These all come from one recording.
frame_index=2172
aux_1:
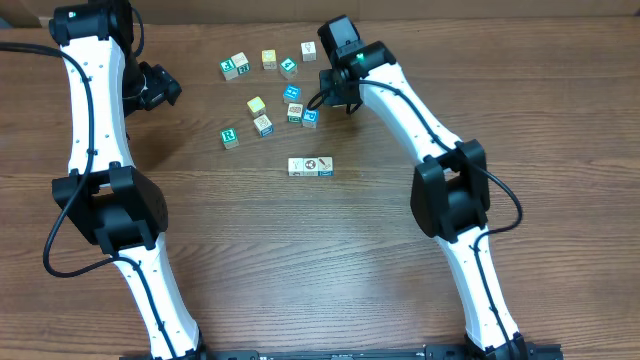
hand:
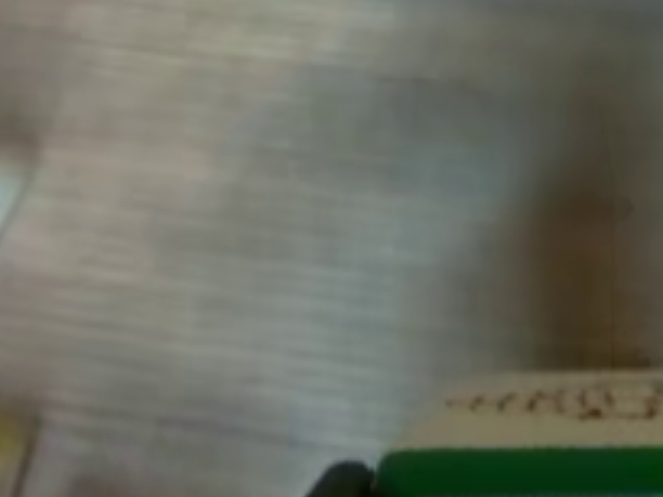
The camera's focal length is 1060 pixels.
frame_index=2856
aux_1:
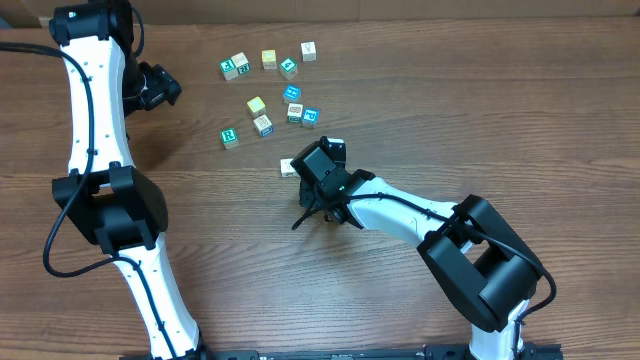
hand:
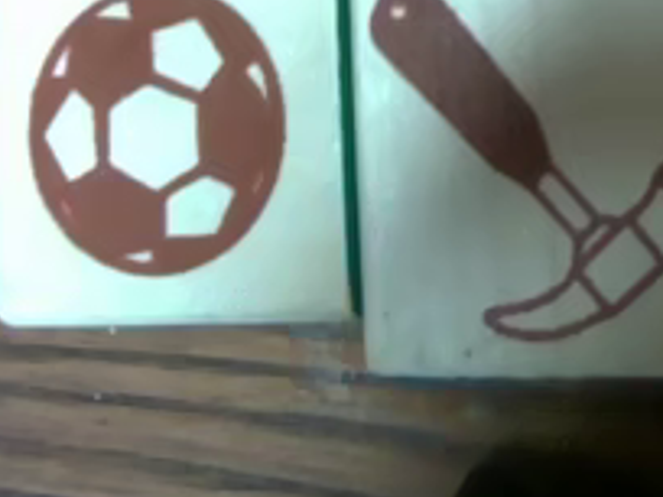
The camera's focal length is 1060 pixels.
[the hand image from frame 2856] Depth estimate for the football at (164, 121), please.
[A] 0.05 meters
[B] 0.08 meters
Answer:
B
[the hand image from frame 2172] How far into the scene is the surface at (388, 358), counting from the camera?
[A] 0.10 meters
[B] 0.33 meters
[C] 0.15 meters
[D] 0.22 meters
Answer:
C
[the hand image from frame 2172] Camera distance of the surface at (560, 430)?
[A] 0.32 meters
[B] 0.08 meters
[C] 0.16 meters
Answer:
B
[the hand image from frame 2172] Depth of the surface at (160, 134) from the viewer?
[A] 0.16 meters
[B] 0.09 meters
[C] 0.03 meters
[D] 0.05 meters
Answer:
A
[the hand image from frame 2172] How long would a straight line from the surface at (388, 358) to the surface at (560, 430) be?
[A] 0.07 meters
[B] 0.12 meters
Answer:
A
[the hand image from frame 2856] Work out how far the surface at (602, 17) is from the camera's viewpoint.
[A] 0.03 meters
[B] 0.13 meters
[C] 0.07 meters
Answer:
C
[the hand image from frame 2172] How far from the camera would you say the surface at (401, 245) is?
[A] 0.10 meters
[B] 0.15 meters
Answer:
B
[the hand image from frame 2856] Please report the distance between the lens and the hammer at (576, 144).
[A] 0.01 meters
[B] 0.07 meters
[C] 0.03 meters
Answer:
B
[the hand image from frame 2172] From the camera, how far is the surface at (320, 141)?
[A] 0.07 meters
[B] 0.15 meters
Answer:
B
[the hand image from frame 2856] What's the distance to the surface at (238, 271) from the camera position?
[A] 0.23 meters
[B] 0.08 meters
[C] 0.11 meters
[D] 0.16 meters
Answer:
B
